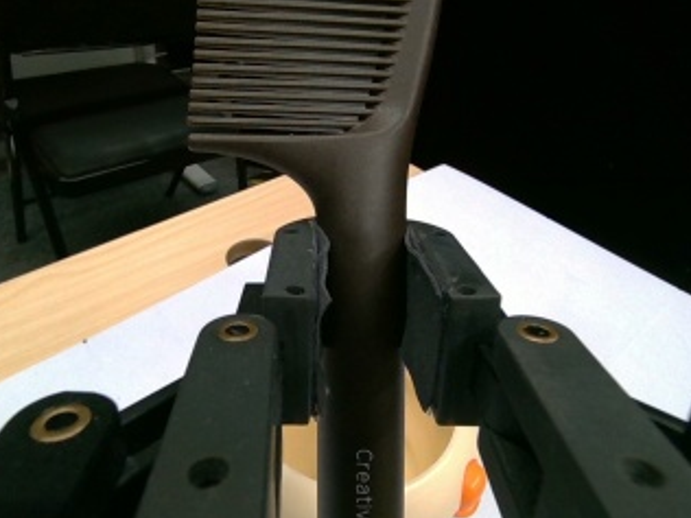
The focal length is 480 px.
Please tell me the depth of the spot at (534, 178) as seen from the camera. 1.025 meters from the camera.
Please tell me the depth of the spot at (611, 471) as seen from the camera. 0.049 meters from the camera.
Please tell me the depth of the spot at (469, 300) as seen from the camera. 0.079 meters from the camera.
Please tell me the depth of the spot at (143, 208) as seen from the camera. 1.393 meters from the camera.
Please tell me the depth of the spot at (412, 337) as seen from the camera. 0.097 meters from the camera.
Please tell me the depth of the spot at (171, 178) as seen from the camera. 1.521 meters from the camera.
